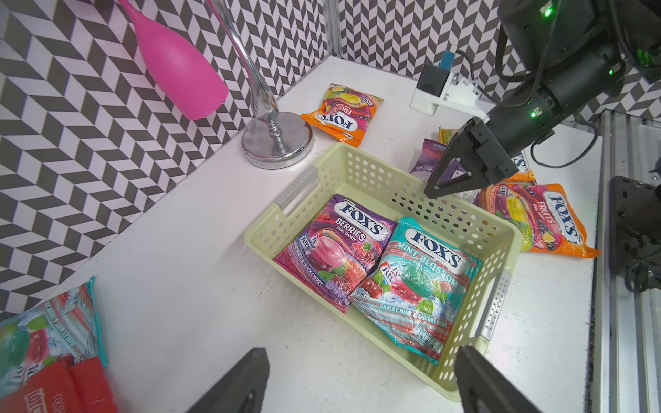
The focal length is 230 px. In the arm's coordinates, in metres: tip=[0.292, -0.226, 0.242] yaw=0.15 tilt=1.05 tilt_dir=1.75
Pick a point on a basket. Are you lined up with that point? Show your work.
Basket: pixel (347, 172)
Where the gripper would land, going straight down: (357, 370)
Gap right in the picture ≈ -0.009 m
Gap up in the picture ≈ 0.282 m
Picture right, in the arm's axes = (cos(yaw), sin(yaw)) = (cos(0.15), sin(0.15)) = (0.989, 0.149)
Picture up, in the arm's axes = (-sin(yaw), cos(yaw)) = (-0.149, 0.989)
Move = gap right × picture right + gap up × picture up = -0.009 × (0.989, 0.149) + 0.282 × (-0.149, 0.989) = (-0.051, 0.278) m
Target = tip + move = (0.292, -0.226) + (-0.051, 0.278) = (0.241, 0.052) m
Distance to move = √((-0.051)² + 0.278²) = 0.283 m
Lined up (within 0.02 m)? 0.283 ≥ 0.02, so no
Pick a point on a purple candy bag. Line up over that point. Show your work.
Purple candy bag: pixel (331, 255)
Where the gripper would land, going straight down: (357, 370)
Gap right in the picture ≈ -0.033 m
Gap up in the picture ≈ 0.131 m
Picture right, in the arm's axes = (cos(yaw), sin(yaw)) = (cos(0.15), sin(0.15)) = (0.989, 0.149)
Picture up, in the arm's axes = (-sin(yaw), cos(yaw)) = (-0.149, 0.989)
Move = gap right × picture right + gap up × picture up = -0.033 × (0.989, 0.149) + 0.131 × (-0.149, 0.989) = (-0.052, 0.125) m
Target = tip + move = (0.292, -0.226) + (-0.052, 0.125) = (0.240, -0.101) m
Distance to move = √((-0.052)² + 0.125²) = 0.135 m
Lined up before moving (within 0.02 m)? 0.135 ≥ 0.02, so no
